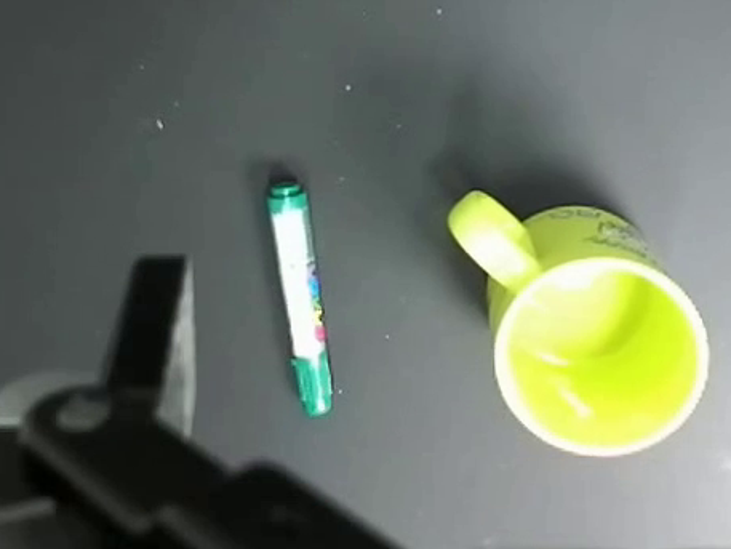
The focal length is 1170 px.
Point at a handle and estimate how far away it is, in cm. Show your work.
Location: (495, 240)
Endpoints: (457, 201), (528, 272)
Span in the image = sqrt((528 - 457)^2 + (272 - 201)^2) = 100 px
Actual span: about 4.4 cm
Distance = focal length * actual span / span in the image = 1170 * 4.4 / 100 = 51.5 cm
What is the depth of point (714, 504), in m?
0.590
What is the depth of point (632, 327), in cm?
53.2
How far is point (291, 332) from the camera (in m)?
0.596
